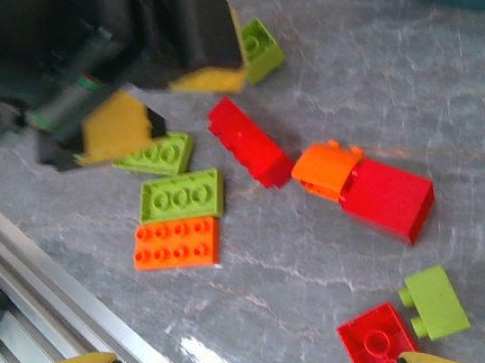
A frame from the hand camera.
what depth is the red brick at 380,356 at
(in cm)
Answer:
22.4
The orange plate at 178,243 is how far from the aluminium rail at 27,314 (cm)?
Answer:
15.7
Tell me the distance from the viewpoint to the lime plate at 181,194. (in cm)
Answer:
31.6
Planning a pinch grasp: is the lime plate at 181,194 narrower than the 2 cm finger gap?
Answer:
No
Is it the orange plate at 178,243 or the small lime brick at 437,301 that's closer to the camera?
Answer:
small lime brick
